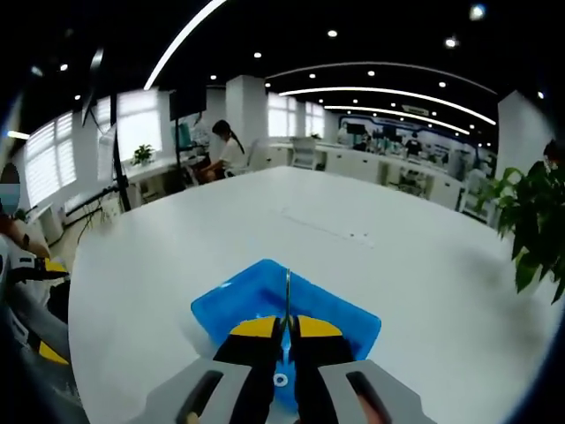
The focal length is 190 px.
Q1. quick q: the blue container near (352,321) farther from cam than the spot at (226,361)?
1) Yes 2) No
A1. 1) Yes

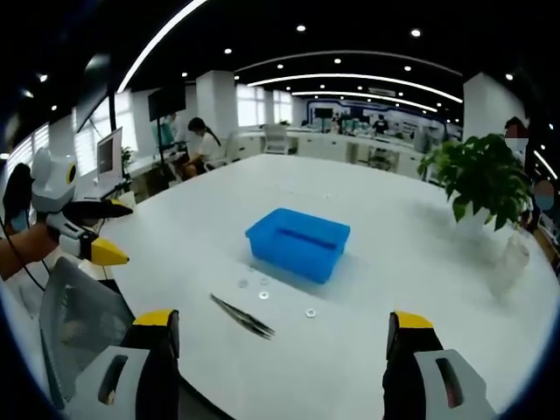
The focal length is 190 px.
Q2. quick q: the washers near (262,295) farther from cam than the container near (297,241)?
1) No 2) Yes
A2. 1) No

